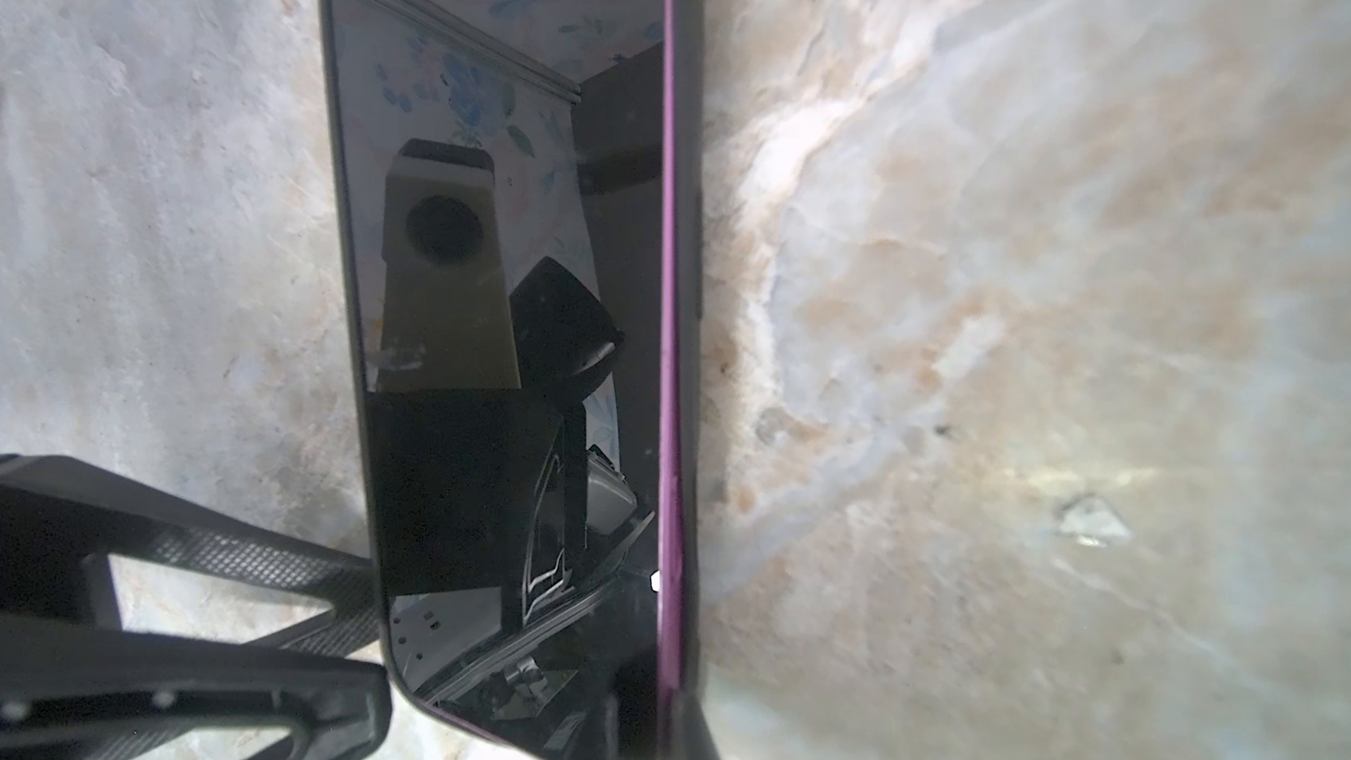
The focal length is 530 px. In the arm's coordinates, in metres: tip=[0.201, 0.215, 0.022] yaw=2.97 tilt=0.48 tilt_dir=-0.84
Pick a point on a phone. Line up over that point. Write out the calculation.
Phone: pixel (514, 95)
Spot straight below the gripper: (651, 697)
Offset right in the picture ~ -0.026 m
Offset up in the picture ~ 0.103 m
Picture right, in the arm's axes = (cos(yaw), sin(yaw)) = (cos(2.97), sin(2.97)) = (-0.985, 0.171)
Picture up, in the arm's axes = (-sin(yaw), cos(yaw)) = (-0.171, -0.985)
Move = offset right * picture right + offset up * picture up = -0.026 * (-0.985, 0.171) + 0.103 * (-0.171, -0.985) = (0.008, -0.106) m
New position = tip + move = (0.201, 0.215) + (0.008, -0.106) = (0.209, 0.109) m
Length of the move = sqrt(0.008**2 + (-0.106)**2) = 0.106 m
Lined up already (within 0.02 m)? 0.106 >= 0.02, so no
